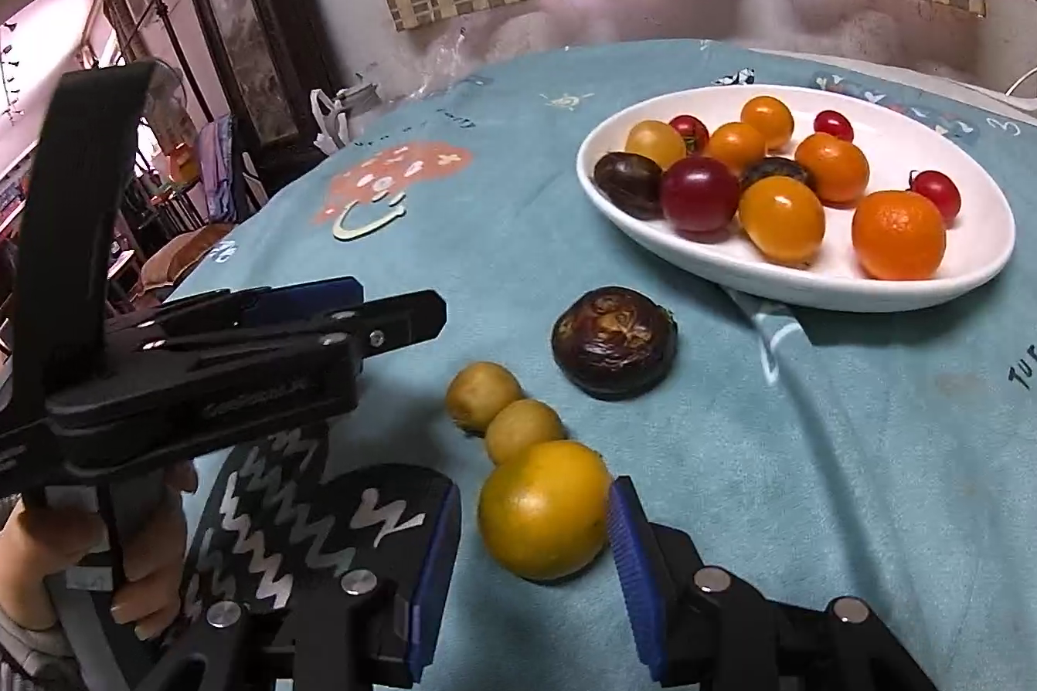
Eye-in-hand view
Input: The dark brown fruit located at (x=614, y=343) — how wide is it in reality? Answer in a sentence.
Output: The real width of the dark brown fruit located at (x=614, y=343) is roughly 44 mm.
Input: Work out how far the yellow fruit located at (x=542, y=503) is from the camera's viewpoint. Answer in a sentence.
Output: The yellow fruit located at (x=542, y=503) lies at roughly 121 mm from the camera.
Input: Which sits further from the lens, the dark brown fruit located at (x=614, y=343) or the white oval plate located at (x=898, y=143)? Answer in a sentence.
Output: For the white oval plate located at (x=898, y=143) versus the dark brown fruit located at (x=614, y=343), the deeper object is the white oval plate.
